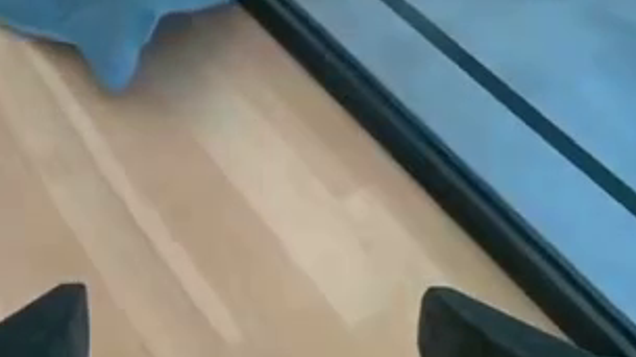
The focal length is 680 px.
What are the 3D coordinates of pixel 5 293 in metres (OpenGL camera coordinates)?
(-0.147, -0.054, -0.298)

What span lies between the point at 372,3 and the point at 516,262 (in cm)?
173.7

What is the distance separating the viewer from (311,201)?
0.39 metres

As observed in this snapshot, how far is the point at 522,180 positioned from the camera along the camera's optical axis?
174.2 cm

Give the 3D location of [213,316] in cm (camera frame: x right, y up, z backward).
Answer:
(-5.1, -6.7, -32.4)

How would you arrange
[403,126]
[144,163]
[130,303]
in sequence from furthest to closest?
[403,126] > [144,163] > [130,303]

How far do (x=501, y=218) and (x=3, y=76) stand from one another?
29.6 centimetres

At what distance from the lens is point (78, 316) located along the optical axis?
0.10 meters

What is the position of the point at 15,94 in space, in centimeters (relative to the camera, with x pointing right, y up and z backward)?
(-17.6, 5.0, -37.5)

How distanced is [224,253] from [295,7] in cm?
19.6

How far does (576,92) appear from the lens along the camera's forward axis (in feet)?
6.65

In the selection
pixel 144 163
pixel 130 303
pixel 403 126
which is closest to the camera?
pixel 130 303

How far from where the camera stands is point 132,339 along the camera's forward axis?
0.30m

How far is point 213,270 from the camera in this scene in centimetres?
34.0

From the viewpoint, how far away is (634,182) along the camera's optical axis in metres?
1.85

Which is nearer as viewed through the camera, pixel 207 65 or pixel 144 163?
pixel 144 163

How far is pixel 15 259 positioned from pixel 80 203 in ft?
0.15

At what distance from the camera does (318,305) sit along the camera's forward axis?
346 millimetres

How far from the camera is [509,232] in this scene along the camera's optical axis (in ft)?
1.29

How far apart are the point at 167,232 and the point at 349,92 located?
6.11 inches

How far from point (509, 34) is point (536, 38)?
8.4cm

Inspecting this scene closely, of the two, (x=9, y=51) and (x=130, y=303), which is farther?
(x=9, y=51)

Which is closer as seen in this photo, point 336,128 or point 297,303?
point 297,303
